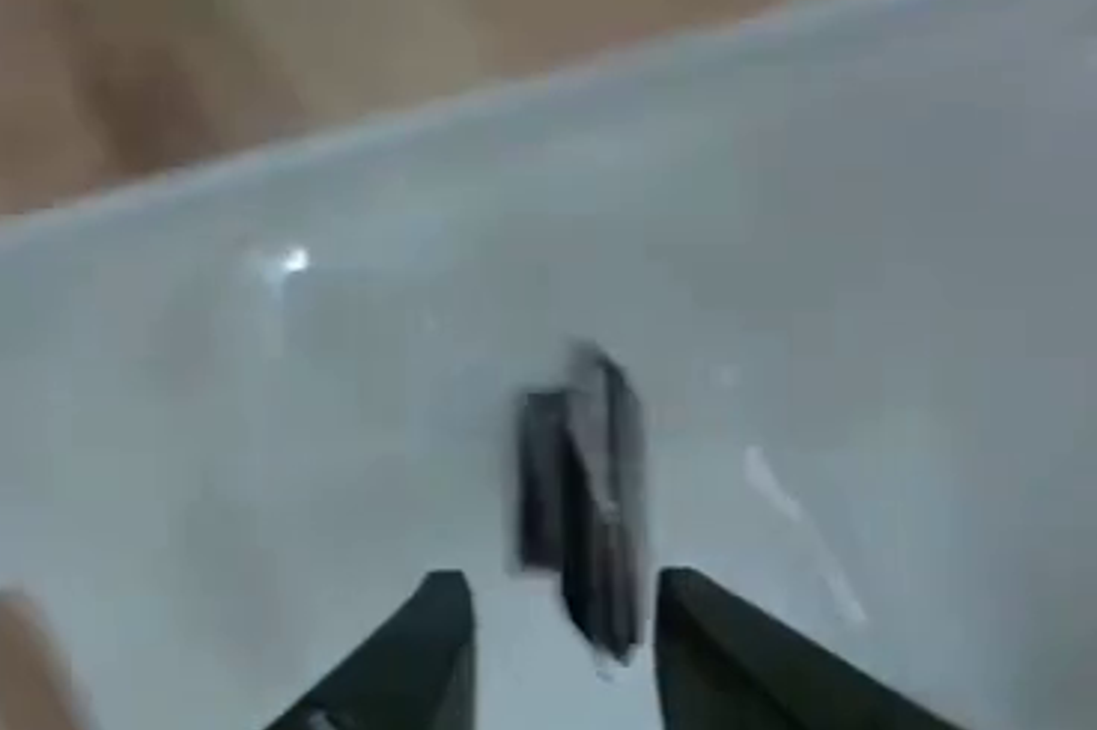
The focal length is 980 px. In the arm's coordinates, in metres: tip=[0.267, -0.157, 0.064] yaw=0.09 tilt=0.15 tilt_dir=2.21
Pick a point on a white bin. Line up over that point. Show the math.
White bin: at (994, 236)
Spot straight below the gripper: (586, 475)
Gap right in the image ≈ 0.067 m
Gap up in the image ≈ 0.042 m
Image right, in the arm's axes = (cos(yaw), sin(yaw)) = (cos(0.09), sin(0.09)) = (0.996, 0.090)
Image up, in the arm's axes = (-sin(yaw), cos(yaw)) = (-0.090, 0.996)
Move = gap right * image right + gap up * image up = 0.067 * (0.996, 0.090) + 0.042 * (-0.090, 0.996) = (0.063, 0.048) m
Target = tip + move = (0.267, -0.157) + (0.063, 0.048) = (0.330, -0.109) m
Length of the move = sqrt(0.063^2 + 0.048^2) = 0.079 m
Lined up to begin with (within 0.02 m)? 0.079 >= 0.02, so no
